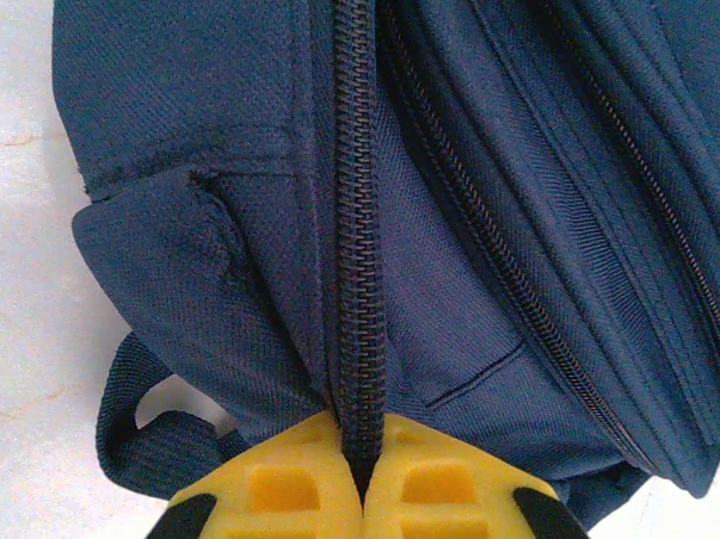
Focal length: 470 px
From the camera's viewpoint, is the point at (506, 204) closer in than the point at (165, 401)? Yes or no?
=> yes
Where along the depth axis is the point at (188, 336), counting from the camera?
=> 0.094 m
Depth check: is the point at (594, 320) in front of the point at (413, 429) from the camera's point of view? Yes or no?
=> no
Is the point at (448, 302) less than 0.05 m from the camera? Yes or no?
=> no
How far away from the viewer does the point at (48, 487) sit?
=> 0.134 m
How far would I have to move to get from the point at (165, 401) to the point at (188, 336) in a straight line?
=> 0.068 m
